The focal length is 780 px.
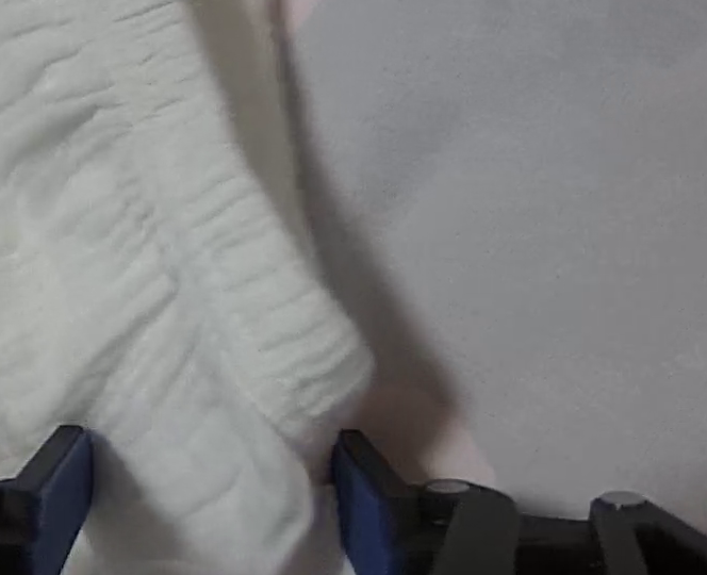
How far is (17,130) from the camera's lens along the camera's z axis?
14.9 centimetres

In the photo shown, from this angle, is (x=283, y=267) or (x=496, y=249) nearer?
(x=283, y=267)

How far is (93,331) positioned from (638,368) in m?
0.101

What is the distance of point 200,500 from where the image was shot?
130 millimetres

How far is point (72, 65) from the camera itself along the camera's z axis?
0.152m

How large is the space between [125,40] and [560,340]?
103 millimetres

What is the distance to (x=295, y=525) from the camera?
12.8cm

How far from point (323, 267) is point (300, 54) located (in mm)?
49

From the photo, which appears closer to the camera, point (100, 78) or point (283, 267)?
point (283, 267)

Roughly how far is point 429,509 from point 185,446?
0.048 meters

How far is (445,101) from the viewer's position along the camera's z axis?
15.8cm

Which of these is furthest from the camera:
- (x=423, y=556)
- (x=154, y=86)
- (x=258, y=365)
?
(x=154, y=86)

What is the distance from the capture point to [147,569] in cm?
13.2

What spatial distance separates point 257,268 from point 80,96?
0.183ft

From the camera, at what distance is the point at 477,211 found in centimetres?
15.4

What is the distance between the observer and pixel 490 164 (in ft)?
0.507

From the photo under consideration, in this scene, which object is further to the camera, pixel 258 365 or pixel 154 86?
pixel 154 86

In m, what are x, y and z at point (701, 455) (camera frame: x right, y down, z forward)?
(0.065, 0.031, 0.137)

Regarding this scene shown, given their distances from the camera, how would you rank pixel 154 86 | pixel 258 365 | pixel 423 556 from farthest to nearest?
pixel 154 86 > pixel 258 365 > pixel 423 556

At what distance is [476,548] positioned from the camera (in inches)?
3.33

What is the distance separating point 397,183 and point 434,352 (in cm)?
3.4

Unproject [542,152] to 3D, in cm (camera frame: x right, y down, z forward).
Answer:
(3.8, -2.6, 15.3)

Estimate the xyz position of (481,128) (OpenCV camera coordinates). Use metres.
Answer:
(0.026, -0.031, 0.155)
